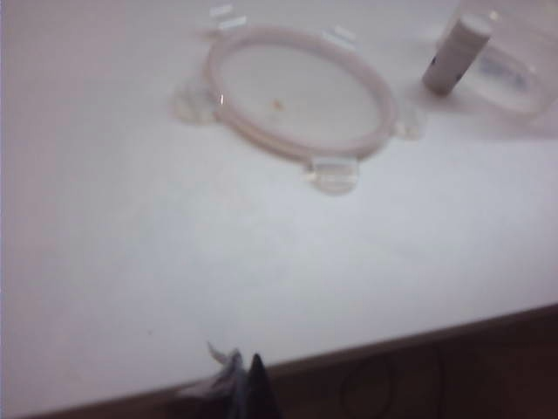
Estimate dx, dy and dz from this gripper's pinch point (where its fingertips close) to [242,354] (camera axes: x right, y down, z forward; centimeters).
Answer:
(-1.0, 2.6, 8.0)

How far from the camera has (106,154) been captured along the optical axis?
0.23m

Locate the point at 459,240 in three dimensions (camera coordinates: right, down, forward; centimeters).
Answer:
(11.3, 2.0, 26.0)

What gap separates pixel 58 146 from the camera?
0.22m

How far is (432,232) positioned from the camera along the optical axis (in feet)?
0.85

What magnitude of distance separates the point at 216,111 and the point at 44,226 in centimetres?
13.2

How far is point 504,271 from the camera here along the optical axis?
0.25 meters

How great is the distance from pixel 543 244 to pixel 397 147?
0.12m

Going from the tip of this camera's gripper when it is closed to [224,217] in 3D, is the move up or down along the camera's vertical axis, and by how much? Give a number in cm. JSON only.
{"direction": "up", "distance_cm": 3.4}

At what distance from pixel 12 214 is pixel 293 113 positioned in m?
0.19

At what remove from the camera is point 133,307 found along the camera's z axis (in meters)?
0.17

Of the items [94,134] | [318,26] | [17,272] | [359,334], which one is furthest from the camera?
[318,26]

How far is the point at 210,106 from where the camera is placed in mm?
275

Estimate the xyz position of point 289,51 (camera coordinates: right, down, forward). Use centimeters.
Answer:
(0.3, -13.9, 34.9)

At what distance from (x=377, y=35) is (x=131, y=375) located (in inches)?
15.87

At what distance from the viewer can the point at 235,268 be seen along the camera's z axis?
20.2cm

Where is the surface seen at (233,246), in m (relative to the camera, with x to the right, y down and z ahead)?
(-0.028, 0.019, 0.209)

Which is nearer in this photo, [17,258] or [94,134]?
[17,258]

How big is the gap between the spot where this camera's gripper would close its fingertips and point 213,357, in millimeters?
83

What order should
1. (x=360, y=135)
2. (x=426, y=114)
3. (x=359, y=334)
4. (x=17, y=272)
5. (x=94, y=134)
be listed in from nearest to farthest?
(x=17, y=272) < (x=359, y=334) < (x=94, y=134) < (x=360, y=135) < (x=426, y=114)

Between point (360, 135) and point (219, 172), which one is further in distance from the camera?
point (360, 135)

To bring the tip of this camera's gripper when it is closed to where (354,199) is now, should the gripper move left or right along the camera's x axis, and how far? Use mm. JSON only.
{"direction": "right", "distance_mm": 54}

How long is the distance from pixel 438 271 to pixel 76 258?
197 millimetres

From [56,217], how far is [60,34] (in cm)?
16.3

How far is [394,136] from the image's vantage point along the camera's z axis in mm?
314

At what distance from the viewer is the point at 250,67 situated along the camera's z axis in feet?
1.04
